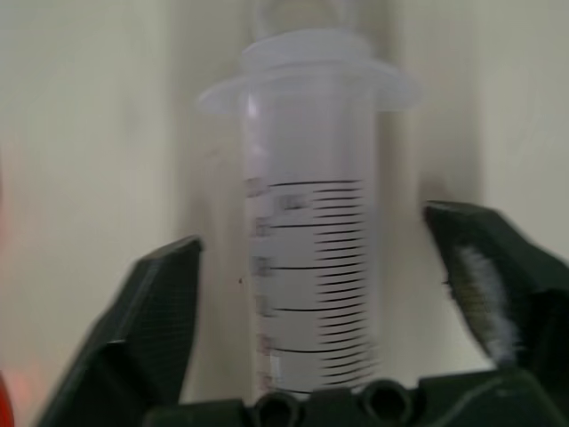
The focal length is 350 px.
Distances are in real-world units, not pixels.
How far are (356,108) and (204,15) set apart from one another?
0.064 meters

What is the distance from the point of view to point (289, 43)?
81mm

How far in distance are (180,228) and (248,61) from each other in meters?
0.059

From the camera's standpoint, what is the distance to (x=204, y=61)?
0.373 ft

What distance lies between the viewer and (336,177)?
8.8 centimetres

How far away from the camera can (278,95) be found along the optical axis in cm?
8.5

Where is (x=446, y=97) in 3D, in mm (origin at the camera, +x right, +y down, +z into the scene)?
(48, -33, 100)

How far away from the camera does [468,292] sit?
0.080 metres

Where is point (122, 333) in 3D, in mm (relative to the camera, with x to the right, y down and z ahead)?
(-28, 21, 62)

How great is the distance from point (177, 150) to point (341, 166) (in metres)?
0.059

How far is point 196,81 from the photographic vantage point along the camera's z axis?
11.5cm

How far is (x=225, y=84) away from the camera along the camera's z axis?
0.329 feet

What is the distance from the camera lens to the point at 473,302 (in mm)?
78

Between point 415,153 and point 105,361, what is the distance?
0.093m

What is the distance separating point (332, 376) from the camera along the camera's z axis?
0.282ft

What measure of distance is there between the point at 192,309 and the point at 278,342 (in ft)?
0.078

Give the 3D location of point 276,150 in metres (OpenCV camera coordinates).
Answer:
(-0.001, -0.015, 0.085)

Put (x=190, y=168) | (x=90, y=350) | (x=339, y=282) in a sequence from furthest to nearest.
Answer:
1. (x=190, y=168)
2. (x=339, y=282)
3. (x=90, y=350)

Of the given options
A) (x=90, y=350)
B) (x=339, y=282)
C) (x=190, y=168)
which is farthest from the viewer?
(x=190, y=168)

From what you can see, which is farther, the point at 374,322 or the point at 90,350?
the point at 374,322

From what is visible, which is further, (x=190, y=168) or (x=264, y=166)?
(x=190, y=168)

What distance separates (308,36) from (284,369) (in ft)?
0.265

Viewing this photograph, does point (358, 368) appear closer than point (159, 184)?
Yes
